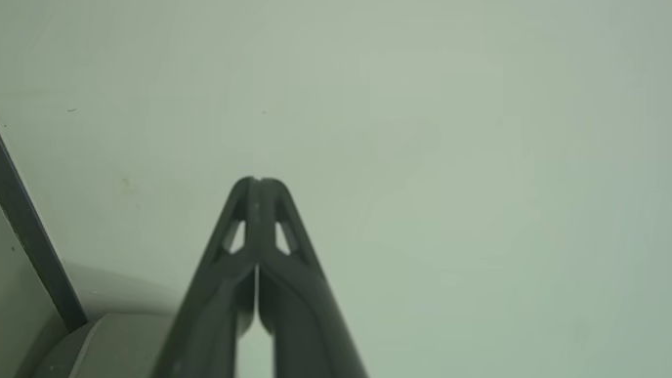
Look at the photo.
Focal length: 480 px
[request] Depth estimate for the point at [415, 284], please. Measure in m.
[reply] It's 0.778 meters away.
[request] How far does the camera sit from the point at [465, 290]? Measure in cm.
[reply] 79.0 centimeters from the camera.
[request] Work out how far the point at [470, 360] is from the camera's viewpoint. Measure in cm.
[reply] I'd estimate 88.3 centimeters.
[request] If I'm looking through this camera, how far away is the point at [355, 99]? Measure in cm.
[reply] Maybe 59.6 centimeters.
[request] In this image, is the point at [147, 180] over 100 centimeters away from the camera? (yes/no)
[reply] No
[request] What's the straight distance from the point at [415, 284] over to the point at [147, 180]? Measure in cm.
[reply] Looks like 44.4 centimeters.
